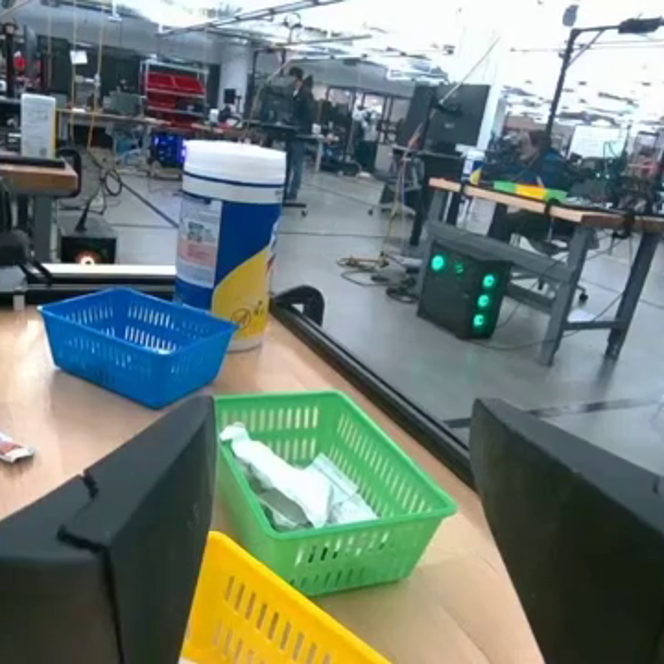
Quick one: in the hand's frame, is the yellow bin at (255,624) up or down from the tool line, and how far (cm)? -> 15.8 centimetres down
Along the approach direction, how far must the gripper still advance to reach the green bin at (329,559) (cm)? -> Roughly 17.4 centimetres
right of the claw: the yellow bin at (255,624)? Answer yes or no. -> No
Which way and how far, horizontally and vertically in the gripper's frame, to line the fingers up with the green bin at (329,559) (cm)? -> 1.6 centimetres right, then 18.1 centimetres down
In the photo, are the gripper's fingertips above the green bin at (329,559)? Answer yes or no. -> Yes
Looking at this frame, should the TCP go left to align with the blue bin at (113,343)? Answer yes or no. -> Yes
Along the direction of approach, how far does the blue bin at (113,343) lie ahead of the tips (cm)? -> Roughly 38.7 centimetres
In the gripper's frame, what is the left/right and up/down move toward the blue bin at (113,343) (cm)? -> 15.6 centimetres left, then 13.5 centimetres down
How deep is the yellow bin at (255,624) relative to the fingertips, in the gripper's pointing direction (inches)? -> Roughly 4.2 inches
